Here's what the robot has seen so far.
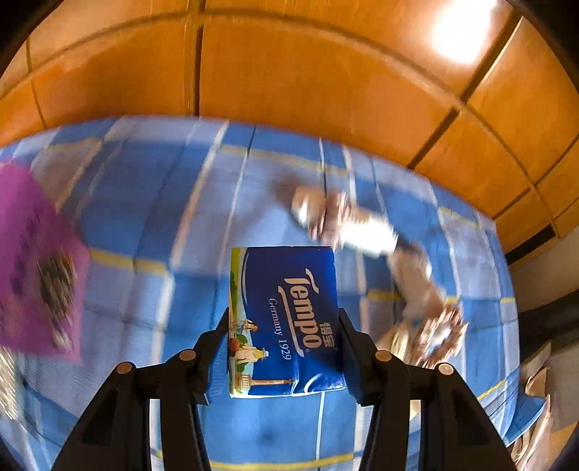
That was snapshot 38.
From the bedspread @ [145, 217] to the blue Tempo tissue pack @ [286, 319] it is 173 mm.
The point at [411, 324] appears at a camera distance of 176 mm.
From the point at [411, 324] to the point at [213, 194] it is 232 mm.
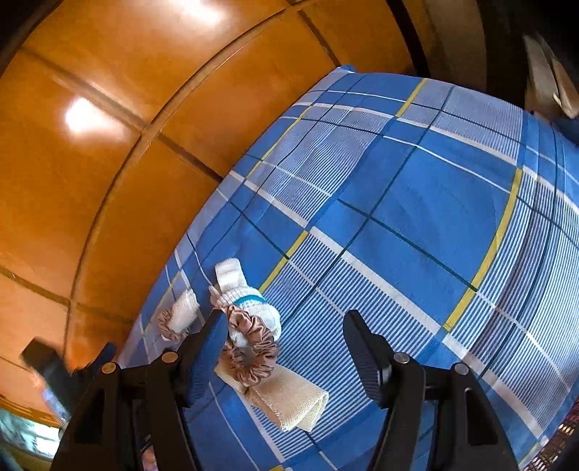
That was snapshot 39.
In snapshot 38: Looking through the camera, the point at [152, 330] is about 147 mm away.
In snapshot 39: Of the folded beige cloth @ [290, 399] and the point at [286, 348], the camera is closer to the folded beige cloth @ [290, 399].
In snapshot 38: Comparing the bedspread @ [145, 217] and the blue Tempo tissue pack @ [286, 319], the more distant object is the bedspread.
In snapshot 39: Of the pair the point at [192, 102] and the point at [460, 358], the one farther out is the point at [192, 102].
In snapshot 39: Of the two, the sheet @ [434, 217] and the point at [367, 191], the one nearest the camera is the sheet @ [434, 217].
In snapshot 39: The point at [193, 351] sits 77 mm from the camera.
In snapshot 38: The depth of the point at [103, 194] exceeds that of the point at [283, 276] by 75 mm.
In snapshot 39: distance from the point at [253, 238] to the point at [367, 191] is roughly 141 mm
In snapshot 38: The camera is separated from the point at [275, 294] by 100 mm.
